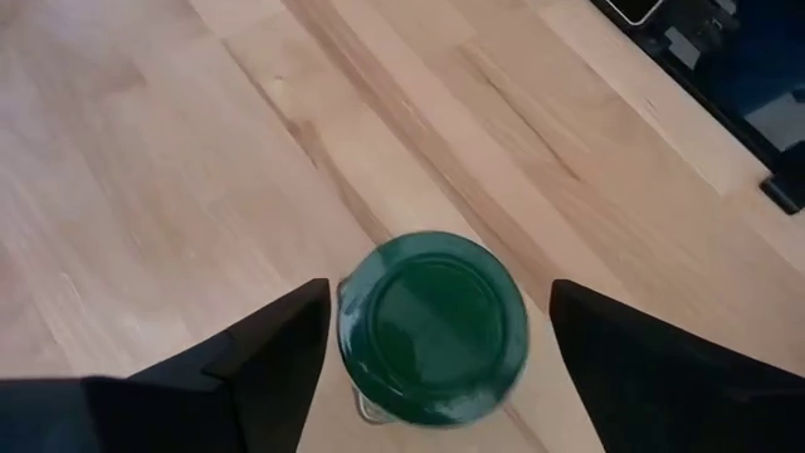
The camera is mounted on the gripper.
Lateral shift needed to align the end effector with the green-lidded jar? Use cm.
0.4 left
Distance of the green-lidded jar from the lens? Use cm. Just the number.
9.2
